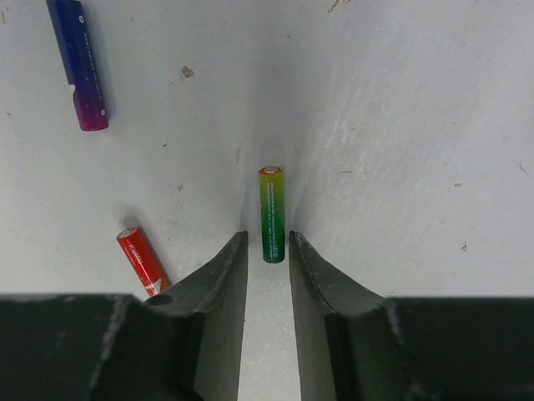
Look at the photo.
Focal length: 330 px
If the photo were rotated 180 degrees, which side of the red battery at (132, 241) would the green battery at (271, 175) be on, right or left?
A) right B) left
Answer: B)
If you're looking at the green battery at (271, 175) in the image and want to look at the red battery at (132, 241) next, which way do you shift your gaze, right or left?
A) right B) left
Answer: B)
Treating the picture as a map oriented with south at the top, which is further south: the red battery at (132, 241) or the green battery at (271, 175)?
A) the green battery B) the red battery
Answer: A)
